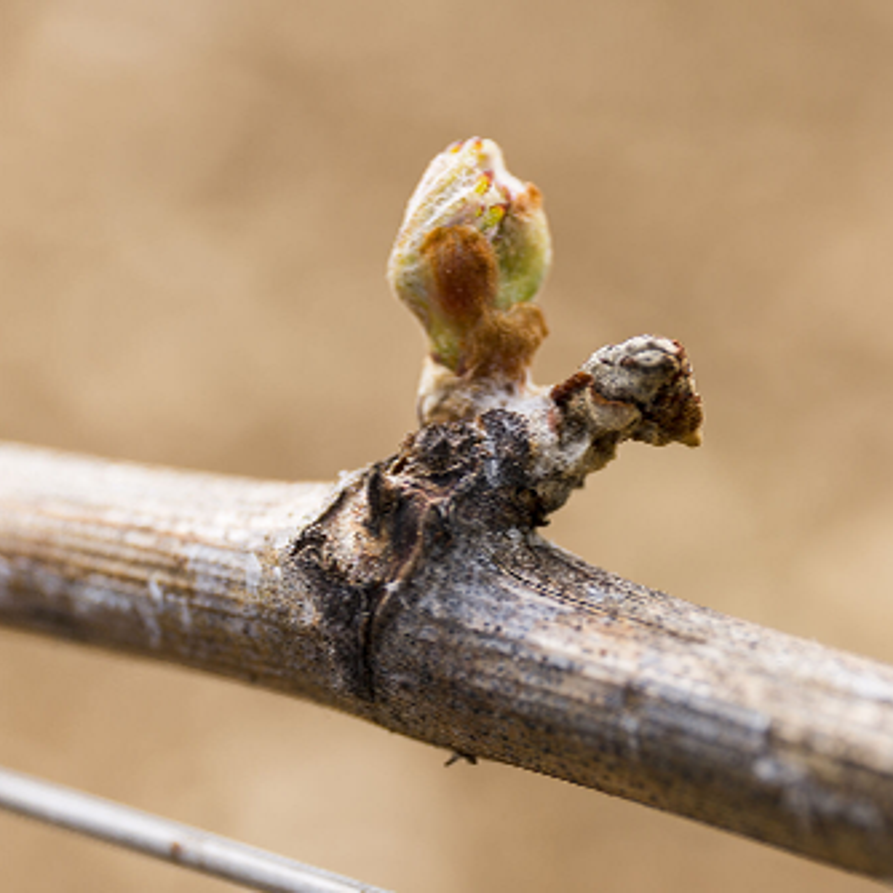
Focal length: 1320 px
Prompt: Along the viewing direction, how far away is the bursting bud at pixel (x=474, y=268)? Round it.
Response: Approximately 2 in

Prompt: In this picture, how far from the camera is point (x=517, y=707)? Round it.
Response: Approximately 2 in

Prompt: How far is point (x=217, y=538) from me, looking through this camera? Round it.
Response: Approximately 2 in

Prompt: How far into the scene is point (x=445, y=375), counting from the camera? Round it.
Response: Approximately 2 in

